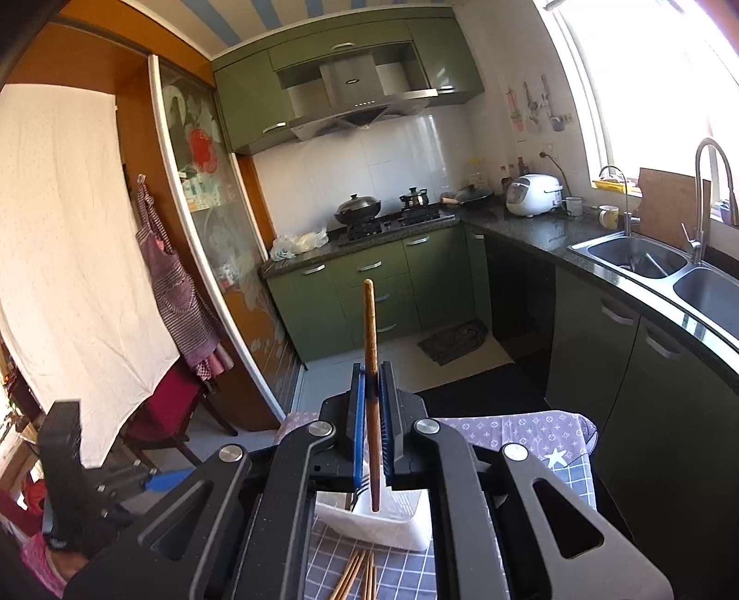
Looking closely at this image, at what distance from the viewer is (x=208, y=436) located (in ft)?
5.131

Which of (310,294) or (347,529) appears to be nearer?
(347,529)

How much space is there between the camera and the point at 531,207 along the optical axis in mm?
1223

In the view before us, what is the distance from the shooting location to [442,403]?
142.2cm

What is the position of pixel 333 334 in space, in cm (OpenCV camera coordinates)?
(-23.0, 20.5, 192.0)

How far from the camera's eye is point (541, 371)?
111.8 centimetres

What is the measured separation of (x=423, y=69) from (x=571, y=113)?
0.991 meters

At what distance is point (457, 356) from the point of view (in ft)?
5.674

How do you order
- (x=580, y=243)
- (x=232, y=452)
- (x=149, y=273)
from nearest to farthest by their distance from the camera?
1. (x=232, y=452)
2. (x=580, y=243)
3. (x=149, y=273)

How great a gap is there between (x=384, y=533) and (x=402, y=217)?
73.68 inches

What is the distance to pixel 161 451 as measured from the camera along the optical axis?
1449 mm

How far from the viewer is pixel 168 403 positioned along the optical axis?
1.079 metres

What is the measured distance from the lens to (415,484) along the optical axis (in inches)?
2.61

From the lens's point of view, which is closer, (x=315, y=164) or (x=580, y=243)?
(x=580, y=243)

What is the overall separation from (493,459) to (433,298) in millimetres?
1823

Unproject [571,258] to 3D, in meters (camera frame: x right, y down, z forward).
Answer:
(0.659, -0.148, 0.737)

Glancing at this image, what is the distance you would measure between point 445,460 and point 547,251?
1015 mm

